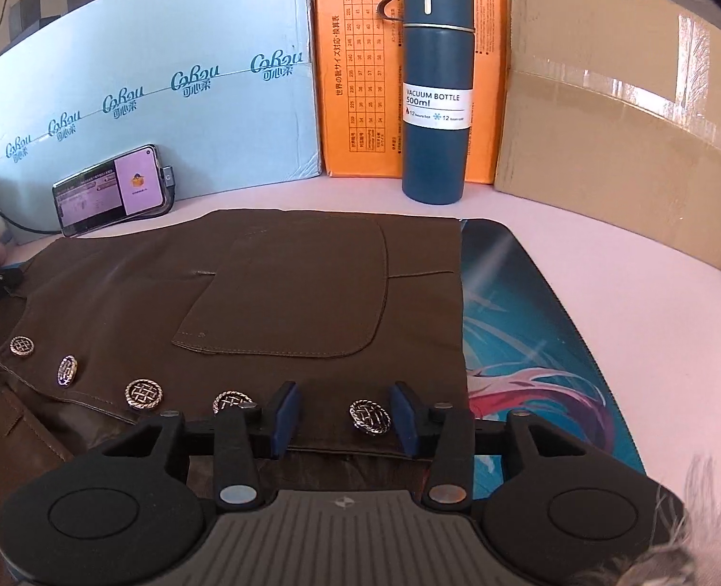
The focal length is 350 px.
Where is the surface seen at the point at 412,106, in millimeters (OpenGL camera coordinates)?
(50, 173, -296)

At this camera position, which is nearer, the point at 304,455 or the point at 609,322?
the point at 304,455

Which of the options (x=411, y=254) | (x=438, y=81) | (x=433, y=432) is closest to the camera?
(x=433, y=432)

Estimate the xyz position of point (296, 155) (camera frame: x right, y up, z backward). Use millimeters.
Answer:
(-72, 159, -385)

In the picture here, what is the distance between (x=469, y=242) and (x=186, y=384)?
0.24 m

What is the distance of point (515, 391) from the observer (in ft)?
0.57

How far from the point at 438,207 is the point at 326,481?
282 mm

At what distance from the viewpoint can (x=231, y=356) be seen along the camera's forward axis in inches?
7.00

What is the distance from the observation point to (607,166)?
0.29m

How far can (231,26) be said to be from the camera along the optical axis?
0.27 m

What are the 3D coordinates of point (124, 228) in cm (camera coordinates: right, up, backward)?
(-27.0, 7.7, -34.2)

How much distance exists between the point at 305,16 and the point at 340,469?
15.48 inches

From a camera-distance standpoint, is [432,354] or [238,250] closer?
[432,354]

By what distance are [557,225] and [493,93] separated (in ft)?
0.51

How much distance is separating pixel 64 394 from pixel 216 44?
346 mm

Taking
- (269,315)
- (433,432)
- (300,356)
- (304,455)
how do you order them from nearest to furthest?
(433,432), (304,455), (300,356), (269,315)

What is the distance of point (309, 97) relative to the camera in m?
0.34

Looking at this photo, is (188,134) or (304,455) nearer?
(304,455)

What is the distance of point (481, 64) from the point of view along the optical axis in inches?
12.01

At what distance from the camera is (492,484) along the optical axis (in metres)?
0.13

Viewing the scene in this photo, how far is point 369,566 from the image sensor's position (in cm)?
3.8

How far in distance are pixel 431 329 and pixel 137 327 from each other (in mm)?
177

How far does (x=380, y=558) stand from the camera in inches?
1.54
